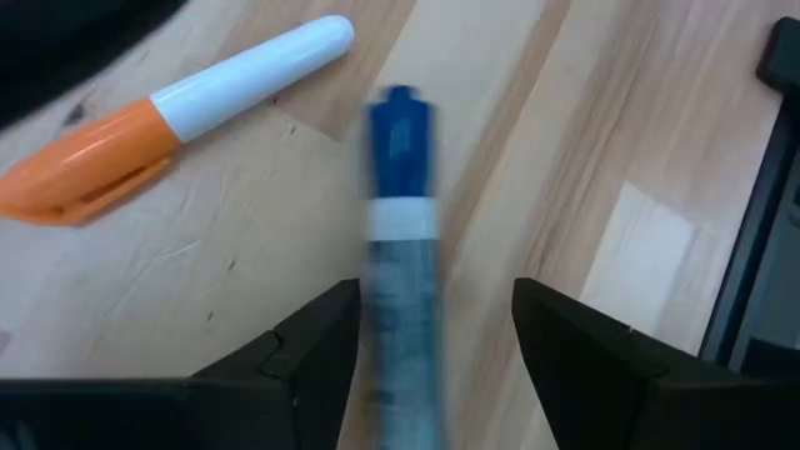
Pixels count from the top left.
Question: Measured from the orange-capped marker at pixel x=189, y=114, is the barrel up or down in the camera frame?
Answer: down

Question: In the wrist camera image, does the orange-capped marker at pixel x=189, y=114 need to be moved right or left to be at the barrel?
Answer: right

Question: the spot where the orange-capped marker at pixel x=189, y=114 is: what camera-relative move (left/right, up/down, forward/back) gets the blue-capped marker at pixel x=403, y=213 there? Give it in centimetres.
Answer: left: 4.5 / up: 2.1 / back: 0.8

